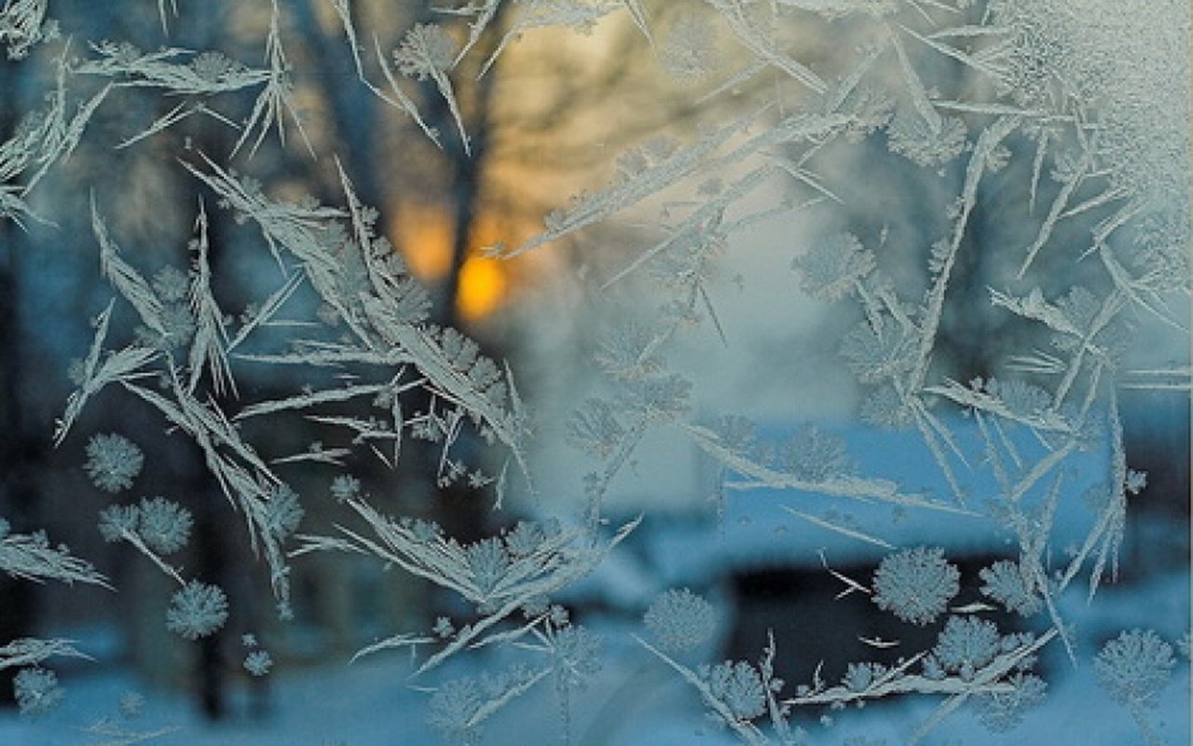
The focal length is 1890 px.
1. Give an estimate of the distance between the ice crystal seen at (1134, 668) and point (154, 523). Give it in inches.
7.2
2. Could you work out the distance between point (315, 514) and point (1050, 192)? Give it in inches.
5.8
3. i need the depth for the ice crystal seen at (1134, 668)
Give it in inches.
13.8
